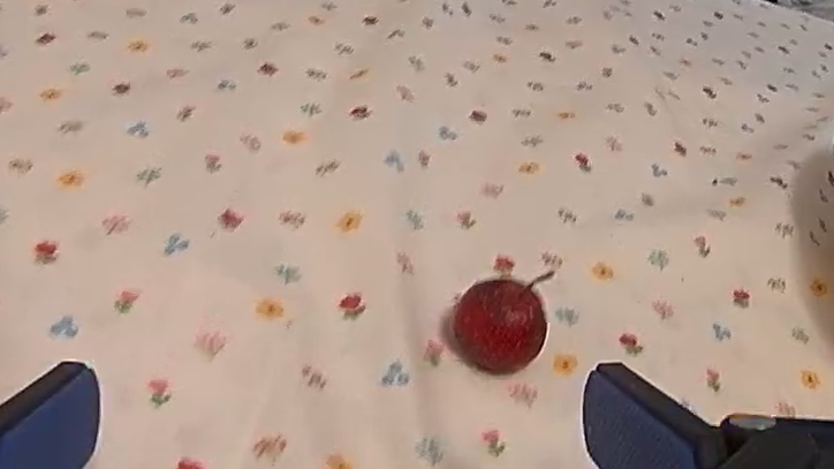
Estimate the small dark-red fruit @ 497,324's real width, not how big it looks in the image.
0.026 m

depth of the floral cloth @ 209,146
0.280 m

